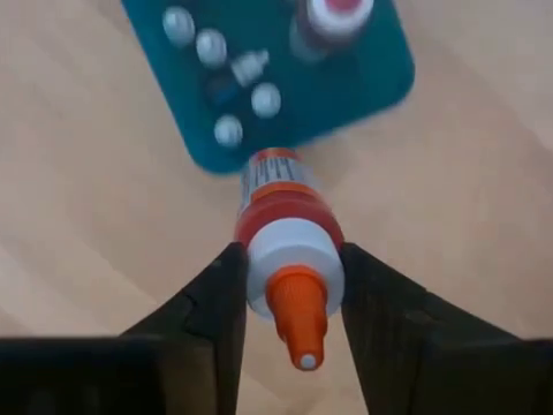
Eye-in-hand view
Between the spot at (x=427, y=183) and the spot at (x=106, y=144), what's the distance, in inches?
9.2 inches

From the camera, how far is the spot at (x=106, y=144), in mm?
263 millimeters

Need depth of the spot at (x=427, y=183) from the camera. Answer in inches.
10.8 inches

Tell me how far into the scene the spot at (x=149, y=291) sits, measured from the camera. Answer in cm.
29.0 centimeters

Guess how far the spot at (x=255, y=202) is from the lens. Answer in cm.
11.6 centimeters

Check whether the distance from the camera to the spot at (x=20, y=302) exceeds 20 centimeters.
yes

